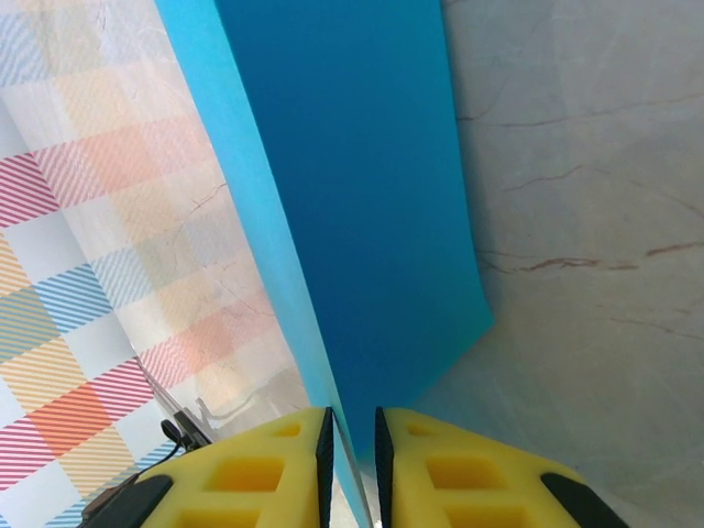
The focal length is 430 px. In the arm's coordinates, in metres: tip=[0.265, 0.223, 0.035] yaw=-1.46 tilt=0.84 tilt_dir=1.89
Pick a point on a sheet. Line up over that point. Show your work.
Sheet: at (352, 165)
Going straight down, the gripper lands at: (429, 365)
Offset right in the picture ≈ -0.002 m
Offset up in the picture ≈ 0.058 m
Picture right, in the arm's axes = (cos(yaw), sin(yaw)) = (cos(-1.46), sin(-1.46)) = (0.111, -0.994)
Picture up, in the arm's axes = (-sin(yaw), cos(yaw)) = (0.994, 0.111)
Move = offset right × picture right + offset up × picture up = -0.002 × (0.111, -0.994) + 0.058 × (0.994, 0.111) = (0.057, 0.008) m
Target = tip + move = (0.265, 0.223) + (0.057, 0.008) = (0.322, 0.231) m
Distance to move = √(0.057² + 0.008²) = 0.058 m
Lined up to begin with (within 0.02 m)? 0.058 ≥ 0.02, so no
